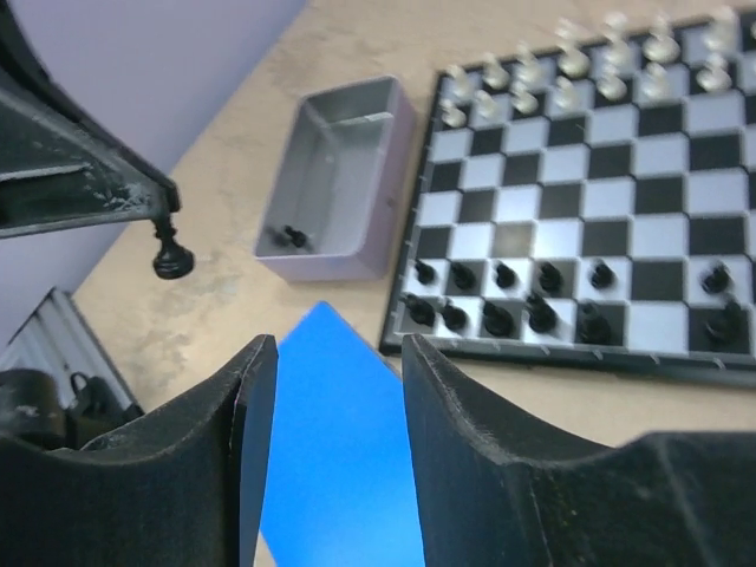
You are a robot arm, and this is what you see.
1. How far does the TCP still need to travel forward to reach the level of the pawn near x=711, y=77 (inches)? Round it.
The along-axis distance from the fingertips to the pawn near x=711, y=77 works out to 10 inches.
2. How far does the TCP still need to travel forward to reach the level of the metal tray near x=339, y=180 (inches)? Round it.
The along-axis distance from the fingertips to the metal tray near x=339, y=180 works out to 13 inches.
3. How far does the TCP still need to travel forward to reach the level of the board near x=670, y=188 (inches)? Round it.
The along-axis distance from the fingertips to the board near x=670, y=188 works out to 7 inches.
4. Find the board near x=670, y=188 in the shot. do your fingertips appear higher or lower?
The fingertips are lower in the shot.
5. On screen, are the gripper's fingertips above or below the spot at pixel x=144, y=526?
In the frame, the gripper's fingertips are above the spot at pixel x=144, y=526.
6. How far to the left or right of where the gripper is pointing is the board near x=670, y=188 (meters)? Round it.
To line the gripper up with the board near x=670, y=188, it needs to move 0.22 meters right.
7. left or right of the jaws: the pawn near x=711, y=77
The pawn near x=711, y=77 lies to the gripper's right.
